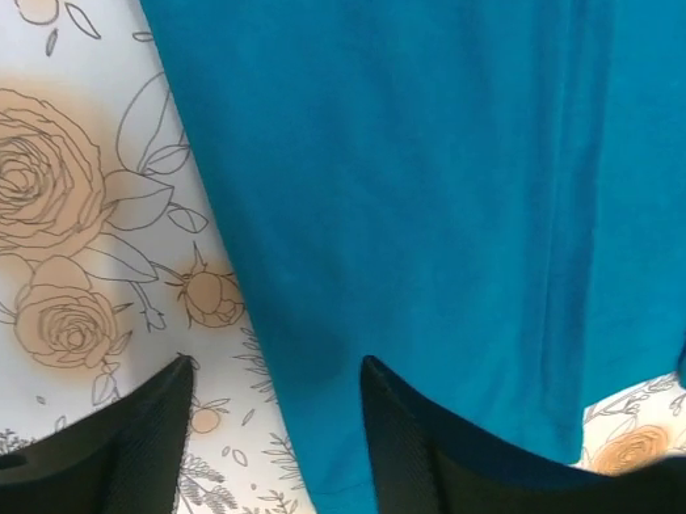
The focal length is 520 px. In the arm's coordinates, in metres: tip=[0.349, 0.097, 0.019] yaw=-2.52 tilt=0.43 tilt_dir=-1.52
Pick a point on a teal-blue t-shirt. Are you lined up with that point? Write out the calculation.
Teal-blue t-shirt: at (450, 164)
Where the gripper would land: (269, 351)
Offset right in the image ~ 0.048 m
Offset up in the image ~ 0.054 m
Image right, in the arm's axes = (cos(yaw), sin(yaw)) = (cos(-2.52), sin(-2.52)) = (-0.813, -0.582)
Image up, in the arm's axes = (-sin(yaw), cos(yaw)) = (0.582, -0.813)
Move = offset right * image right + offset up * image up = 0.048 * (-0.813, -0.582) + 0.054 * (0.582, -0.813) = (-0.008, -0.072) m
Goal = tip + move = (0.349, 0.097) + (-0.008, -0.072) = (0.341, 0.025) m
Distance to move = sqrt((-0.008)**2 + (-0.072)**2) = 0.072 m
Lined up (within 0.02 m)? 0.072 >= 0.02, so no
